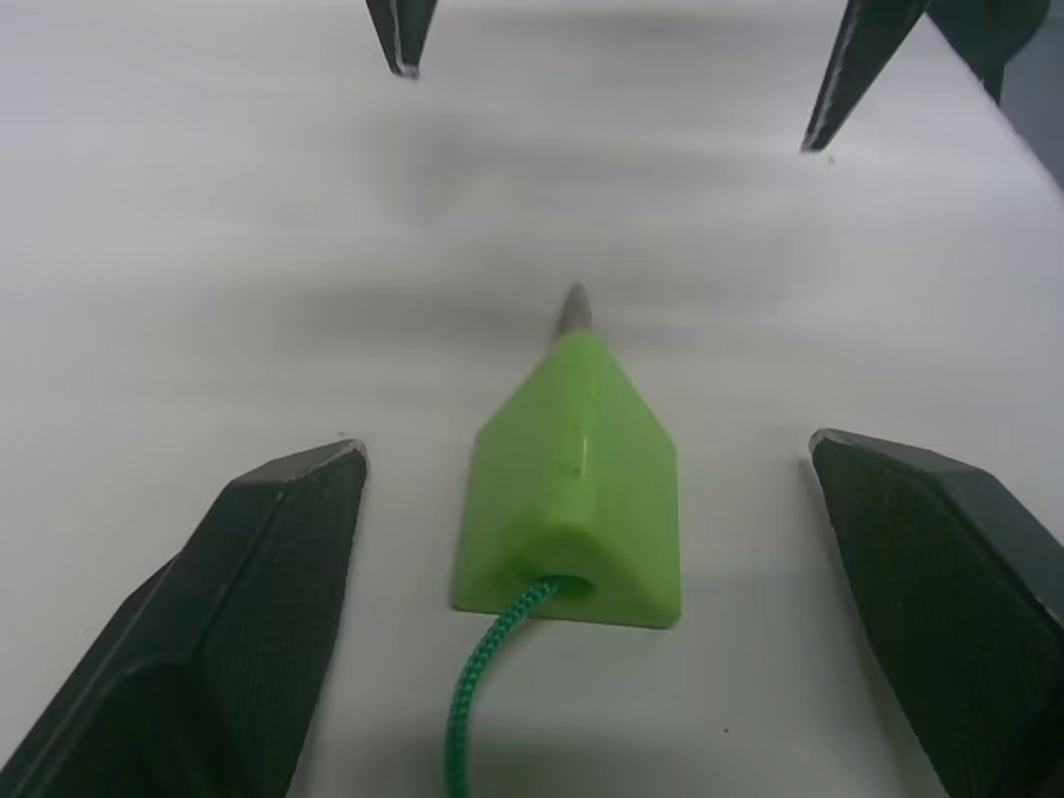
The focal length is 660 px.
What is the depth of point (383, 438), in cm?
10.5
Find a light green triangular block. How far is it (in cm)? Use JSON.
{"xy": [571, 497], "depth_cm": 7.3}
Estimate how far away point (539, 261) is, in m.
0.127
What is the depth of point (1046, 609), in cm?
5.6
